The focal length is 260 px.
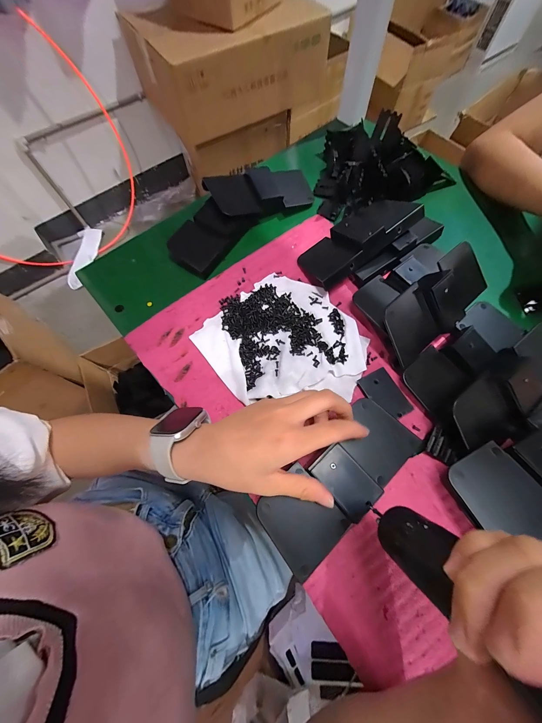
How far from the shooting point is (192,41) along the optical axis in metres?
0.913

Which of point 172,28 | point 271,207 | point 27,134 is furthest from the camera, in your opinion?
point 27,134

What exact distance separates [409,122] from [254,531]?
239.1cm

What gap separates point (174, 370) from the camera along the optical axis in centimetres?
31.2

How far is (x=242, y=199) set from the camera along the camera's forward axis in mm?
401

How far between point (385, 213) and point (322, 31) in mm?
1177

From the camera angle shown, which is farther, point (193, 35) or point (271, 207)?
point (193, 35)

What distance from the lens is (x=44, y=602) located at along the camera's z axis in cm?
17.6

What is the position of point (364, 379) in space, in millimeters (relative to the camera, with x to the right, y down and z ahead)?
(105, 21, 294)

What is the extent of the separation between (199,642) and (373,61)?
884 mm

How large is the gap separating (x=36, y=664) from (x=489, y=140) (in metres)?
0.749

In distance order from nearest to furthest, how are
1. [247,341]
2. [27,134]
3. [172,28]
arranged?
[247,341] → [172,28] → [27,134]

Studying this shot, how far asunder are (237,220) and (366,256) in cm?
19.1

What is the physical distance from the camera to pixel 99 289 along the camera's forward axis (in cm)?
39.5

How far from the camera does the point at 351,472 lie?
23.7 centimetres

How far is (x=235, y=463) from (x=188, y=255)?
1.013ft

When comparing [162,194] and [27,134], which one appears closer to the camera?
[27,134]

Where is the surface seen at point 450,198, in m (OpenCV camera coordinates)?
(0.288, -0.260, 0.417)

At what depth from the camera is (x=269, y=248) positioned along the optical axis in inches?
14.96

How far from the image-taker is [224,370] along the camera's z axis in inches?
12.00

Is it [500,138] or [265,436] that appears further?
[500,138]

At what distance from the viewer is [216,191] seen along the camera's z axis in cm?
39.2

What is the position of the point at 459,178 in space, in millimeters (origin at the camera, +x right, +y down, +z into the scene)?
(314, -306, 436)
